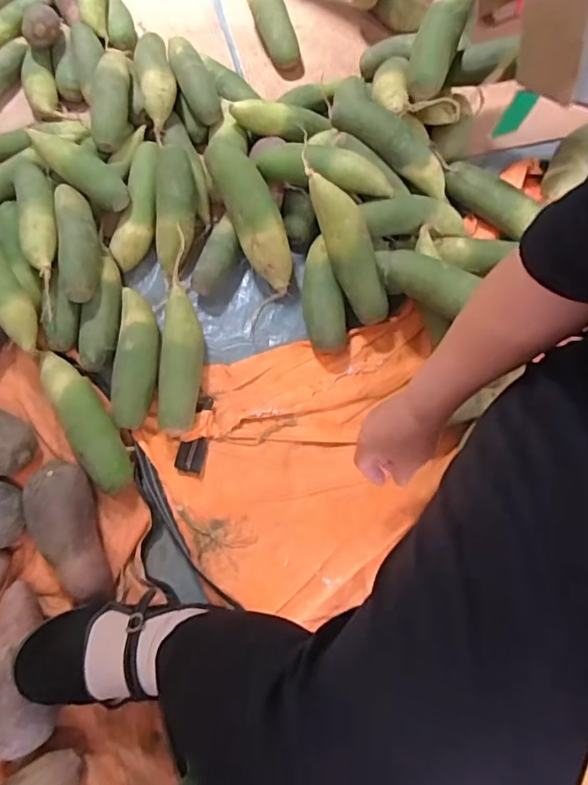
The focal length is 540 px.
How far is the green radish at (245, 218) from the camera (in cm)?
75.4
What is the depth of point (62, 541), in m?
0.603
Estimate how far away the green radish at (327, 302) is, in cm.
76.6
